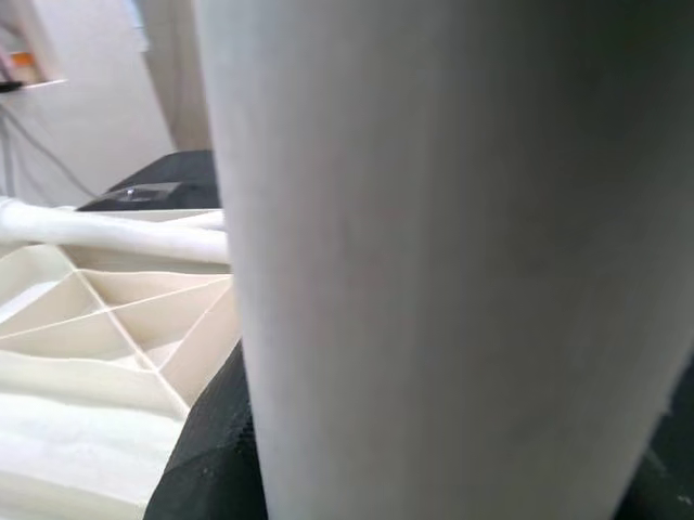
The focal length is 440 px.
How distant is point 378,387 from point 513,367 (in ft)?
0.050

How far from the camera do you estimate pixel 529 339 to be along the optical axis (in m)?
0.047

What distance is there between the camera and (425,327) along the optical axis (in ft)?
0.155

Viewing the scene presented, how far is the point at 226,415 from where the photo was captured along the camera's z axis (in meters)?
0.062

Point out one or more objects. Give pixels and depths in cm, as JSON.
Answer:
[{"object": "broad pale column", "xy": [454, 261], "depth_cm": 4.4}]

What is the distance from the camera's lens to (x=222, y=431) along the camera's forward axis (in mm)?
61

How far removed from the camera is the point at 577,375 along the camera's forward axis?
0.050 m

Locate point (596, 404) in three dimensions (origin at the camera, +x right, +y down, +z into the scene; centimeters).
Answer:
(3.0, 1.8, 5.3)

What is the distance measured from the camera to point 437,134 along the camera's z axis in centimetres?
4.0

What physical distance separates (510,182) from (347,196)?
1.6cm

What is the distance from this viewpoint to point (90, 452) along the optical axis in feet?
0.633

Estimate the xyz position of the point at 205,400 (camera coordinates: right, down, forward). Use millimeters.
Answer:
(-21, 21, 65)

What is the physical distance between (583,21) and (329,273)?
0.032m

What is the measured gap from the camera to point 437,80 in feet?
0.128
